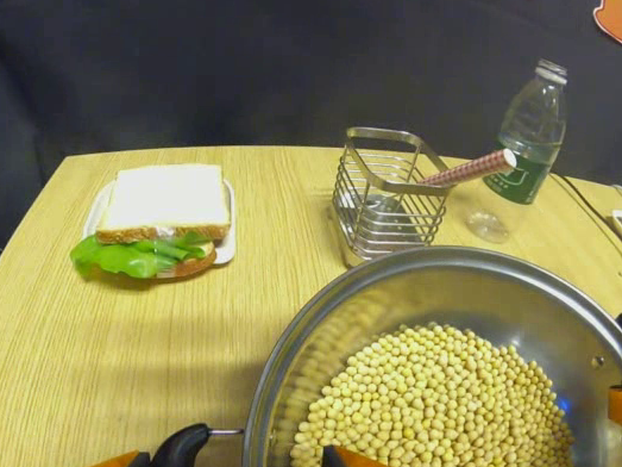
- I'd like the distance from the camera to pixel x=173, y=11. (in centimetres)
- I'd say 38 cm.
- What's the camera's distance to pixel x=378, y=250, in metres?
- Its depth is about 0.33 m.
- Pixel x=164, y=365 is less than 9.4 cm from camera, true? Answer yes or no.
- no
